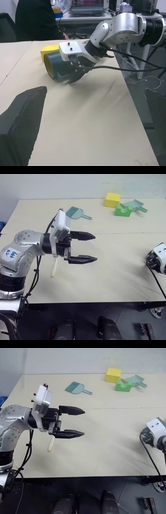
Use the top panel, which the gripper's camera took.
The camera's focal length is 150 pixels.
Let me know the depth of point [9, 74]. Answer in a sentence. The depth is 55 cm.
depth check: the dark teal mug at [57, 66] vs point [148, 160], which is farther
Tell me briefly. Probably the dark teal mug at [57, 66].
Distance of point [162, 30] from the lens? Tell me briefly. Around 33 cm.
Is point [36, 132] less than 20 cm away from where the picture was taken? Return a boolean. True
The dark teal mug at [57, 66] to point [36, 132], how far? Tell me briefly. About 37 cm, straight-line.
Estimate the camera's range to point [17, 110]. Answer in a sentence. It's 7 cm away.
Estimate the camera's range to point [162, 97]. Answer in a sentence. It's 8 cm away.
